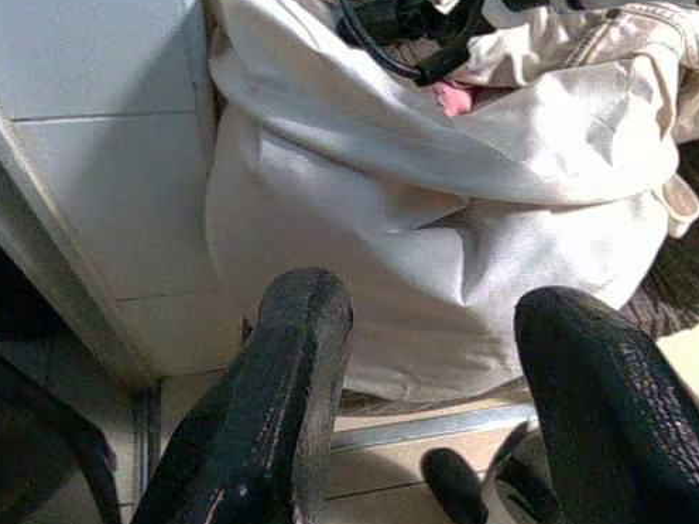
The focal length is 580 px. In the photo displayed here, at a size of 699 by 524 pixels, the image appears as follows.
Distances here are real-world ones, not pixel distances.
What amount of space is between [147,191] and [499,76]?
0.29 meters

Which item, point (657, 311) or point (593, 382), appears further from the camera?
point (657, 311)

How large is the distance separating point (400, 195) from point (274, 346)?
0.739ft

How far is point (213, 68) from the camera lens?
0.34 metres

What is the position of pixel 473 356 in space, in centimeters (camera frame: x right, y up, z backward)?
(8.3, -6.3, -38.3)

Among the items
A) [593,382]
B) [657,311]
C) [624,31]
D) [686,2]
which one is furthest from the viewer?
[657,311]

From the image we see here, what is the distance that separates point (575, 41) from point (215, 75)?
0.745 ft

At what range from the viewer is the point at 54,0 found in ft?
1.01

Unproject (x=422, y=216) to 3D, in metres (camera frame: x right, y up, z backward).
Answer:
(0.038, 0.023, -0.296)

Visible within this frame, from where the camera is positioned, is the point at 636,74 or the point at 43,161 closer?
the point at 636,74

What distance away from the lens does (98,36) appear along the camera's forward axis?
33.4 centimetres

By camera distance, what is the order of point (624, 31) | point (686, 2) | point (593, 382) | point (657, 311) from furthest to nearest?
point (657, 311)
point (624, 31)
point (686, 2)
point (593, 382)

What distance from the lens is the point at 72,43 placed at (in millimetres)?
335

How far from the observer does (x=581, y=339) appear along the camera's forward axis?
77mm

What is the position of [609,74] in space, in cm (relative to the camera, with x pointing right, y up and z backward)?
(14.5, 10.5, -31.1)

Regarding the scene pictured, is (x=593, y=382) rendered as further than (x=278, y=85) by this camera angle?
No

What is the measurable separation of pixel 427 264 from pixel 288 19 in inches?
5.53

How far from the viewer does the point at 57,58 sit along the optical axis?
34.2 centimetres

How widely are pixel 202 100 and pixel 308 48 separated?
14.4cm

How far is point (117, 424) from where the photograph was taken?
2.538 feet

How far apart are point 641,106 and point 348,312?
0.28 meters

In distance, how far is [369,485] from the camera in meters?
0.80

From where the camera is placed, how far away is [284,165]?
295 millimetres
